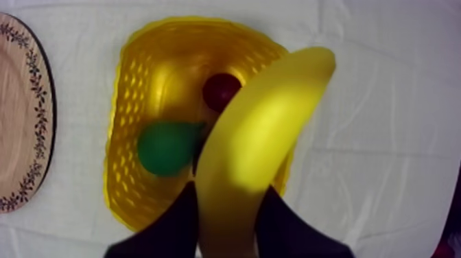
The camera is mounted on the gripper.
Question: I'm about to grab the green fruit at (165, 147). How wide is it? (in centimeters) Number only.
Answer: 6.3

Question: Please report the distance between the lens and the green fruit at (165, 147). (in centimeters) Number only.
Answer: 26.9

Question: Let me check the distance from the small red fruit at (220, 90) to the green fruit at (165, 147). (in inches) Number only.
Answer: 3.4

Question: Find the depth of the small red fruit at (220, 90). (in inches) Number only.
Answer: 11.5

